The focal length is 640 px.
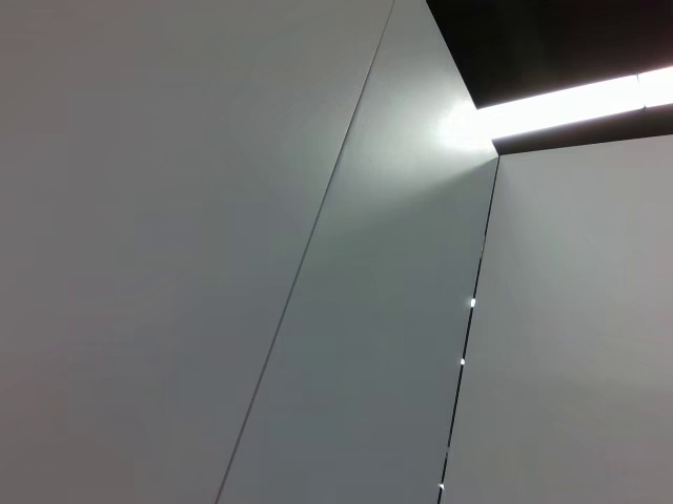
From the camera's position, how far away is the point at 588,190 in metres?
1.08

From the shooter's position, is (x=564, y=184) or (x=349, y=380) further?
(x=564, y=184)

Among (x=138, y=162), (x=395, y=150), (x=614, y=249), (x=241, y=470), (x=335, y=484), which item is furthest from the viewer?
(x=614, y=249)

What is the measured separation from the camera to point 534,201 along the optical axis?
1.13 metres

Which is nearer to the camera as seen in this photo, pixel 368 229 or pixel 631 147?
pixel 368 229

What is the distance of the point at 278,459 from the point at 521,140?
2.75 meters

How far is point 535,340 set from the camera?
37.74 inches

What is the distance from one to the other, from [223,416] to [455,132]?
0.66 metres

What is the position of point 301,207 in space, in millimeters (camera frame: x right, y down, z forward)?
(-29, -48, 650)

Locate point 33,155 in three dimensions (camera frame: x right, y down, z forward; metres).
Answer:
(-0.186, -0.062, 0.405)

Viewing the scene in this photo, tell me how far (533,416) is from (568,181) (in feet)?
1.44

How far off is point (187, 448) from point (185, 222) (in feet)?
0.58

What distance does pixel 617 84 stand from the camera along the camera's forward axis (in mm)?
2510

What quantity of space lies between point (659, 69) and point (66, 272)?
8.090 feet

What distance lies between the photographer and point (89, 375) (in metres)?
0.43

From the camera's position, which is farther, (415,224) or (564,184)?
(564,184)

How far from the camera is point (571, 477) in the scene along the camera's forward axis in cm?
81.5

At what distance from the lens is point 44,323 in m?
0.41

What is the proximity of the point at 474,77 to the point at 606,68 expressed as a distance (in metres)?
0.51

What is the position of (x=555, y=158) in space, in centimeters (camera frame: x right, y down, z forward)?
(40.8, -17.5, 116.3)

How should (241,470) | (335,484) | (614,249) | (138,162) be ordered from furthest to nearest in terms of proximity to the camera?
(614,249) → (335,484) → (241,470) → (138,162)

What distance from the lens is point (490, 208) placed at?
1173 millimetres

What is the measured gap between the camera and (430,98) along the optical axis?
37.44 inches
